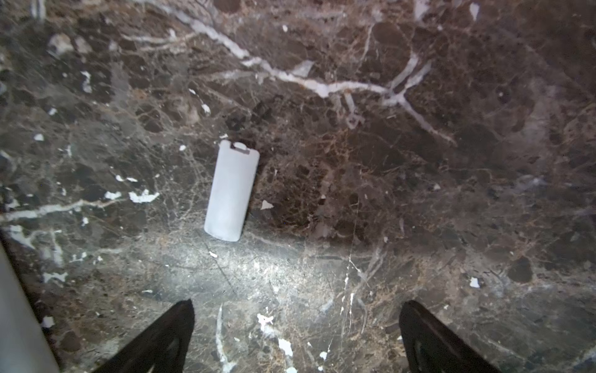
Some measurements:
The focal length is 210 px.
The camera sees the short white plastic cover at a depth of 0.13 m.
The estimated length of the short white plastic cover is 0.06 m.
